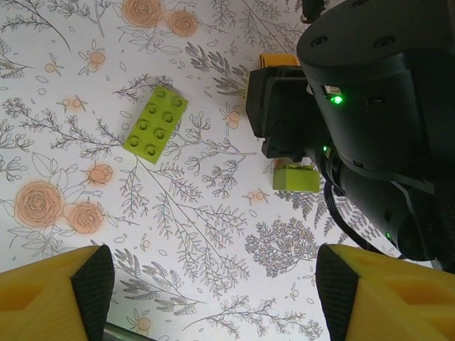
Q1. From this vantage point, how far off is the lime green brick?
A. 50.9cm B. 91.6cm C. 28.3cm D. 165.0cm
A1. C

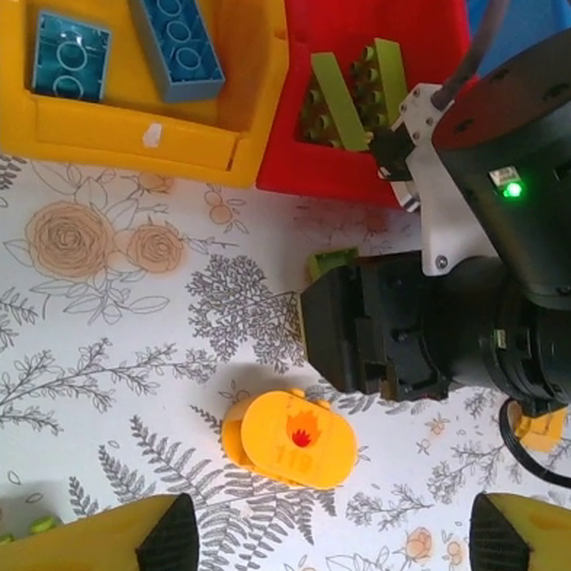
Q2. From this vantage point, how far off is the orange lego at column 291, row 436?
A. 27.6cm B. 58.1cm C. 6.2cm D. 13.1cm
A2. A

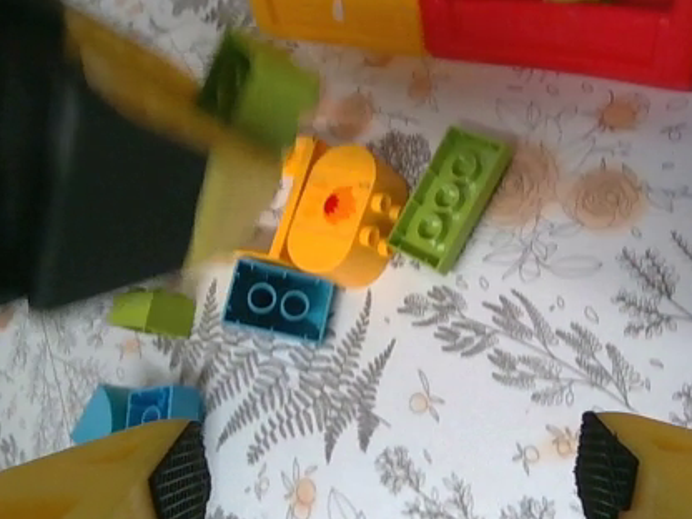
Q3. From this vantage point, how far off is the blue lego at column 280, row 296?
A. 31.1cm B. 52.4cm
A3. A

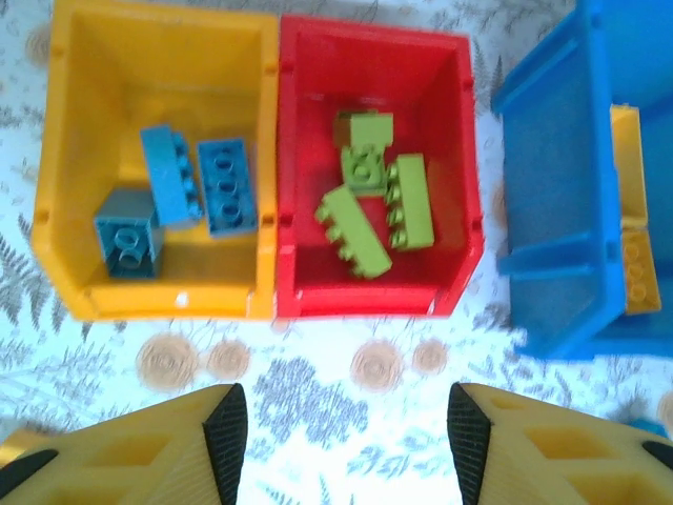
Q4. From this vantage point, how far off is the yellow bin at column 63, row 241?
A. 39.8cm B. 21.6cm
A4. B

